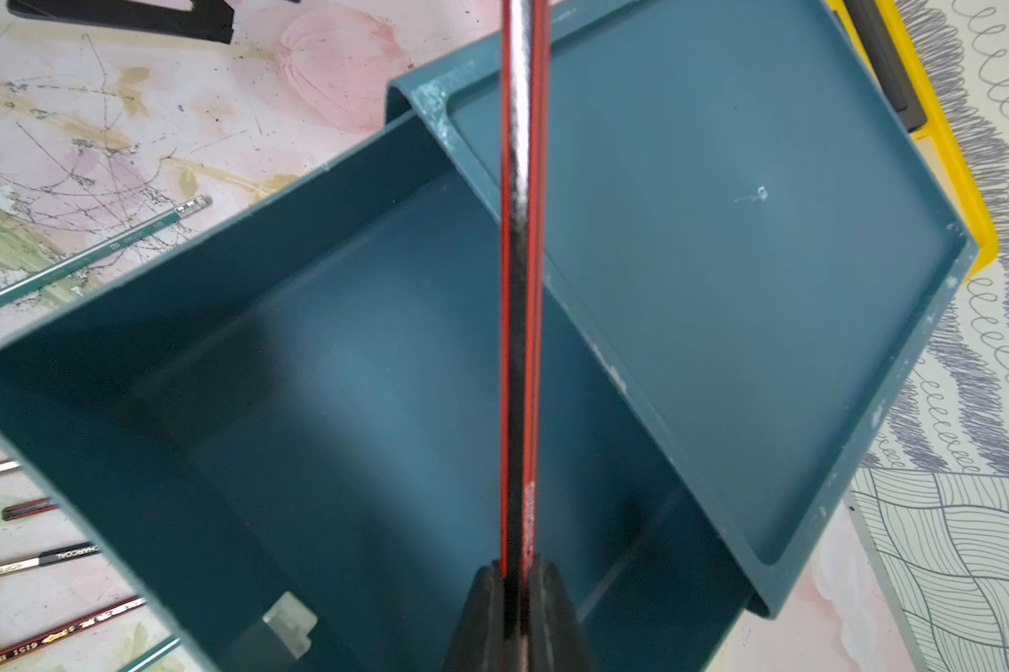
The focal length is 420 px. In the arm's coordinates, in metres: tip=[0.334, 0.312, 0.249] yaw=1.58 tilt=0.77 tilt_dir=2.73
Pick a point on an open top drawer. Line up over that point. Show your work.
Open top drawer: pixel (370, 403)
Going straight down, the gripper lands at: (439, 529)
Offset right in the picture: about -0.030 m
Offset up in the picture: about 0.045 m
Picture right, in the arm's axes = (cos(yaw), sin(yaw)) = (cos(1.58), sin(1.58)) = (-0.009, 1.000)
Picture up, in the arm's axes = (-sin(yaw), cos(yaw)) = (-1.000, -0.009)
Move = offset right * picture right + offset up * picture up = -0.030 * (-0.009, 1.000) + 0.045 * (-1.000, -0.009) = (-0.045, -0.030) m
Goal = tip + move = (0.334, 0.312) + (-0.045, -0.030) = (0.289, 0.282) m
Length of the move = sqrt((-0.045)^2 + (-0.030)^2) = 0.054 m
Already lined up (within 0.02 m)? 0.054 >= 0.02, so no
